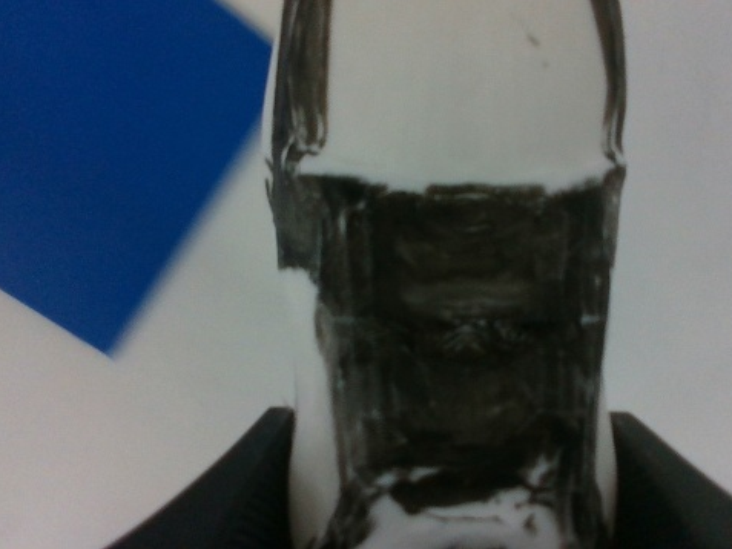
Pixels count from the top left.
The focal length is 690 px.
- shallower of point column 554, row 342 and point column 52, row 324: point column 554, row 342
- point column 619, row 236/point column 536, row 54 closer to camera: point column 536, row 54
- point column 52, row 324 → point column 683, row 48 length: 211 mm
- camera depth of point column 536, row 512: 78 mm
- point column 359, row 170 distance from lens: 78 mm
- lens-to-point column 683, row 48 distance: 206 mm
